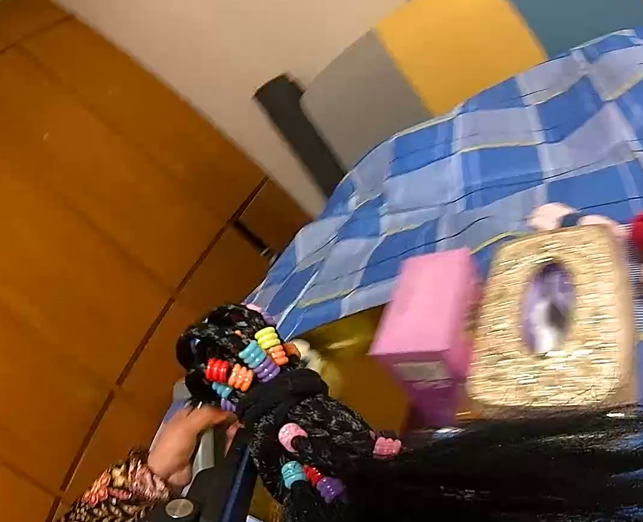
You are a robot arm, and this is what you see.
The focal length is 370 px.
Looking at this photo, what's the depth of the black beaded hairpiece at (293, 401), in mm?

118

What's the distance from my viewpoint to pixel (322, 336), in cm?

55.4

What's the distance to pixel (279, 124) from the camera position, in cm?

136.9

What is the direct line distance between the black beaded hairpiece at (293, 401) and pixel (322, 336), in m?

0.442

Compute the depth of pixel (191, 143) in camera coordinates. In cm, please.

149.5

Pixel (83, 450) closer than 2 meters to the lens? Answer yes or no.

Yes

